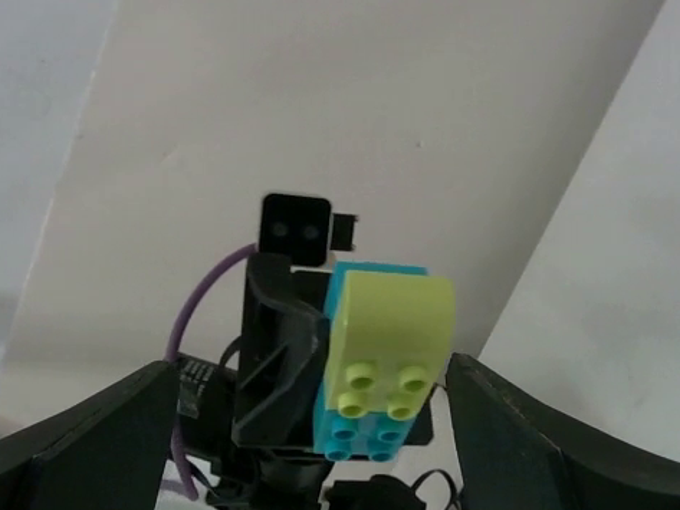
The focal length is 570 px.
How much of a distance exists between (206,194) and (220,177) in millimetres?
27

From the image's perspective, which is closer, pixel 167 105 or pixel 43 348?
pixel 167 105

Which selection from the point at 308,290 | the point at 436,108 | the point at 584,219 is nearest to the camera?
the point at 308,290

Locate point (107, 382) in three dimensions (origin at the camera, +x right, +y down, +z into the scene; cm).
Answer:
(-30.7, 16.9, 73.2)

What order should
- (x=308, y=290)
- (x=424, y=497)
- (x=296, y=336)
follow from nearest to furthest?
(x=296, y=336) → (x=308, y=290) → (x=424, y=497)

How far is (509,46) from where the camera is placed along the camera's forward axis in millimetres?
681

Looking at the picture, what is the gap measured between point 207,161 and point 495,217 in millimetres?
361

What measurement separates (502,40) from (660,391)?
45.6 centimetres

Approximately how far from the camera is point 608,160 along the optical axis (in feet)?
1.91

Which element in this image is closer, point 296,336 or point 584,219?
point 296,336

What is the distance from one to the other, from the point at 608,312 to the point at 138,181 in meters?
0.53

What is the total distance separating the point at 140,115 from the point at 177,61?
0.08 metres

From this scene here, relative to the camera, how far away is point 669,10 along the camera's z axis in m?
0.59

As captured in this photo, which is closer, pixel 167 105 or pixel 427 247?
pixel 167 105

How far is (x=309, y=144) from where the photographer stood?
68.8 centimetres

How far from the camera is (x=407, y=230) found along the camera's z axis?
28.33 inches

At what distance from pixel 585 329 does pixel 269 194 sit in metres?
0.32

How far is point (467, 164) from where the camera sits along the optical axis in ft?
2.32

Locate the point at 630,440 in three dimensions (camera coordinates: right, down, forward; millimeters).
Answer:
(199, 127, 382)

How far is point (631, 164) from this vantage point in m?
0.54

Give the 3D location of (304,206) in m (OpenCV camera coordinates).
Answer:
(-0.021, -0.027, 0.328)

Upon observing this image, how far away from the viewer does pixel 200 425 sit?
0.32 meters

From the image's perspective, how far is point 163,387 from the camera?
134 mm
